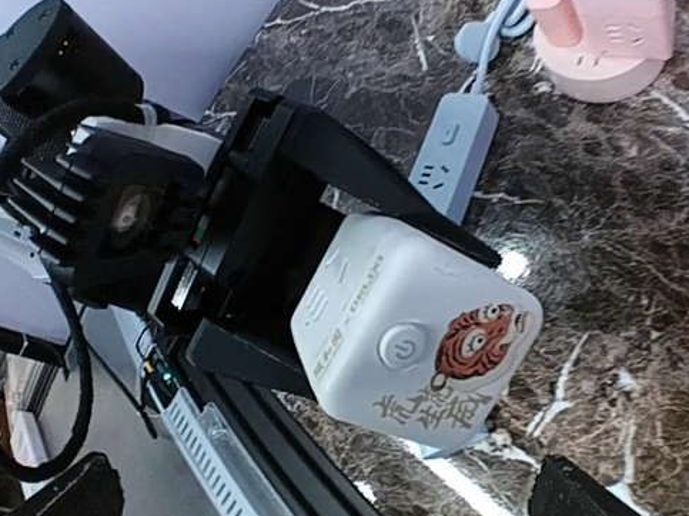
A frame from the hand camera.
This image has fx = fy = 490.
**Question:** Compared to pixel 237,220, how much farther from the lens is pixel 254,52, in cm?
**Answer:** 49.9 centimeters

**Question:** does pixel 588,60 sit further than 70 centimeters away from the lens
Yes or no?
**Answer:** no

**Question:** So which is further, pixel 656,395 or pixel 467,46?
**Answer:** pixel 467,46

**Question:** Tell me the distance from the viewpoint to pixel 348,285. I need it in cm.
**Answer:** 14.2 centimeters

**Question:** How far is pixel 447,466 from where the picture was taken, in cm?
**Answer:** 29.7 centimeters

